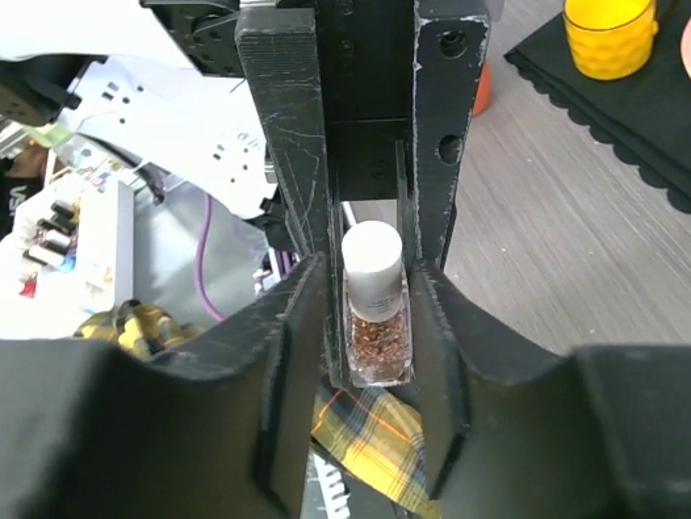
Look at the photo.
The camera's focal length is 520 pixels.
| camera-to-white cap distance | 13 centimeters |
